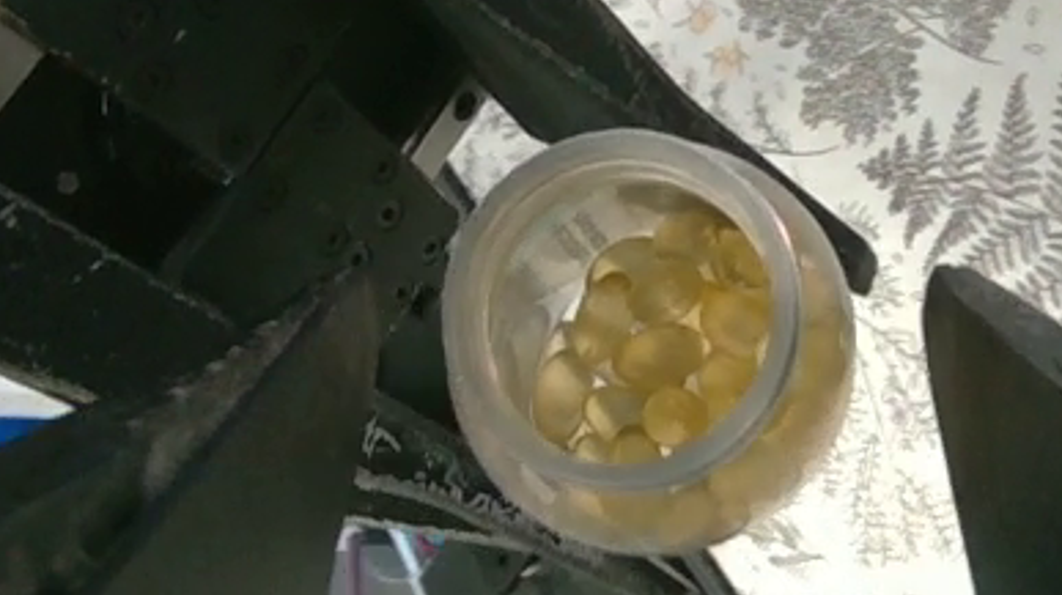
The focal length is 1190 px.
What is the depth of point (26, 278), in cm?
14.4
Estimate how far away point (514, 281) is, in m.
0.145
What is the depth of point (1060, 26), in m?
0.406
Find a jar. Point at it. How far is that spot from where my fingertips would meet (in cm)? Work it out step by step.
Where the fingertips would meet: at (646, 294), depth ≈ 14.9 cm
Jar: at (629, 204), depth ≈ 14.7 cm
Ahead = object depth - fingertip depth = 14.7 - 14.9 = -0.2 cm
Right of the fingertips ≈ -0.2 cm
Down from the fingertips ≈ -1.1 cm
Straight-line distance = √(ahead² + right² + down²) = √((-0.2)² + (-0.2)² + (-1.1)²) = 1.1 cm
